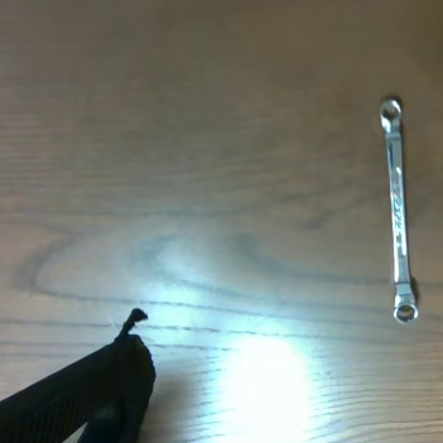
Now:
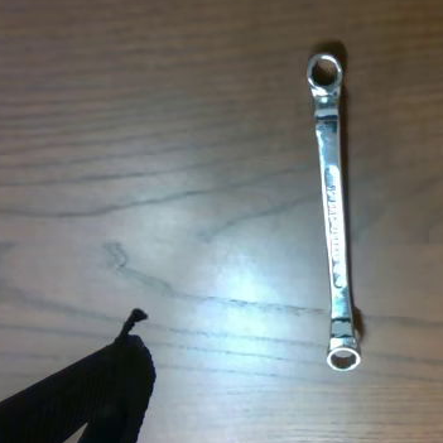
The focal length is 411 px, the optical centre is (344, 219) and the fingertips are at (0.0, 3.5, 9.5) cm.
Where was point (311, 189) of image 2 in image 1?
[381, 187]
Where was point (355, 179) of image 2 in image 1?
[409, 180]
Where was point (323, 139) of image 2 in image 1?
[390, 150]
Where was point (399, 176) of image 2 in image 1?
[437, 177]
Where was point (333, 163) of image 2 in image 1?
[398, 167]
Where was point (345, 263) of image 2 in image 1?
[405, 239]
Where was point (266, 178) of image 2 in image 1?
[348, 182]
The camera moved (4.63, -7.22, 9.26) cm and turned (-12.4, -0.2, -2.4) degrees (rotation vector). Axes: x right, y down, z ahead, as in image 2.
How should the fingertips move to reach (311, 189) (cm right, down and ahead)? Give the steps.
Match in image 1: (381, 187)
Lens distortion: small
Corrected for the turn = (381, 187) rotated by (12.4, 0.2, 2.4) degrees = (387, 96)
Parallax in y = 96 - 189 = -93 px
Pixels from centre = 96 - 219 = -123 px
Depth = (focal length × move down - pixels from centre × move ahead) / parallax = (411 × (-7.22) - (-123) × 9.26) / (-93) = (-2967.42 - (-1138.98)) / (-93) = -1828.44 / (-93) = 19.7 cm
Right of the camera = (x - centre x) × depth / focal length = (311 - 344) × 19.7 / 411 = -1.6 cm
Down from the camera = (y - centre y) × depth / focal length = (189 - 219) × 19.7 / 411 = -1.4 cm
From the fingertips = (right, down, depth) - fingertips = (-1.6, -1.4, 19.7) - (0.0, 3.5, 9.5) = (-1.6, -4.9, 10.2) cm
Between the fingers? no
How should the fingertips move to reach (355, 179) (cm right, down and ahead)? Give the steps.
Match in image 1: (409, 180)
Lens distortion: small
Corrected for the turn = (409, 180) rotated by (12.4, 0.2, 2.4) degrees = (417, 90)
Parallax in y = 90 - 179 = -89 px
Pixels from centre = 90 - 219 = -129 px
Depth = (focal length × move down - pixels from centre × move ahead) / parallax = (411 × (-7.22) - (-129) × 9.26) / (-89) = (-2967.42 - (-1194.54)) / (-89) = -1772.88 / (-89) = 19.9 cm
Right of the camera = (x - centre x) × depth / focal length = (355 - 344) × 19.9 / 411 = 0.5 cm
Down from the camera = (y - centre y) × depth / focal length = (179 - 219) × 19.9 / 411 = -1.9 cm
From the fingertips = (right, down, depth) - fingertips = (0.5, -1.9, 19.9) - (0.0, 3.5, 9.5) = (0.5, -5.4, 10.4) cm
Between the fingers? no
